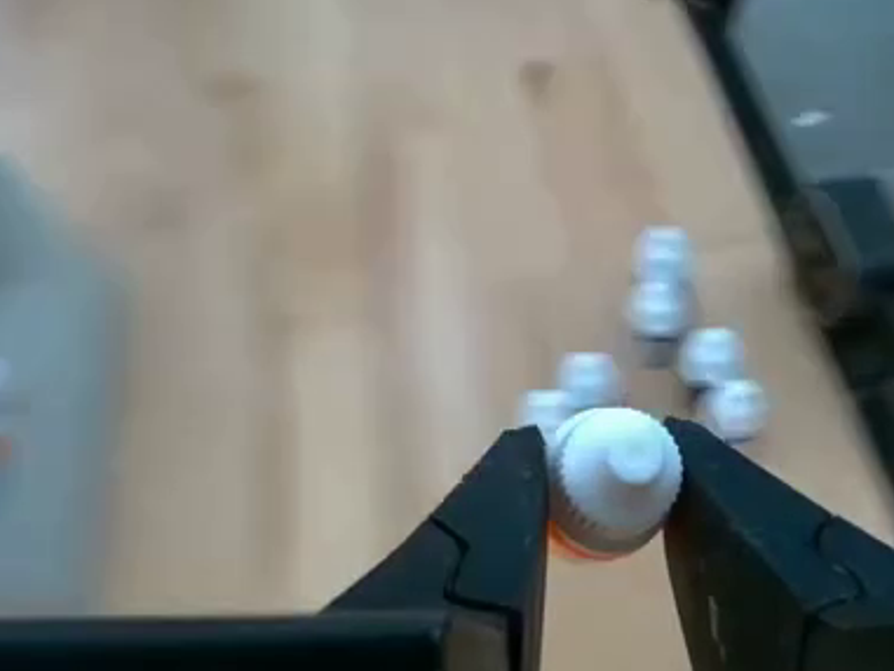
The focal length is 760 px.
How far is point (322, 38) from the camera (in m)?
0.437
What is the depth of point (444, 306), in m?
0.337
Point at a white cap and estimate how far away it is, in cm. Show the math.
Position in the image: (615, 484)
Edge pixels: (617, 409), (617, 552)
Size in the image = 552 − 409 = 143 px
True size ≈ 1.6 cm
Depth = focal length × true size ÷ size in the image = 760 × 1.6 ÷ 143 = 8.5 cm
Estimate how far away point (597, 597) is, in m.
0.270
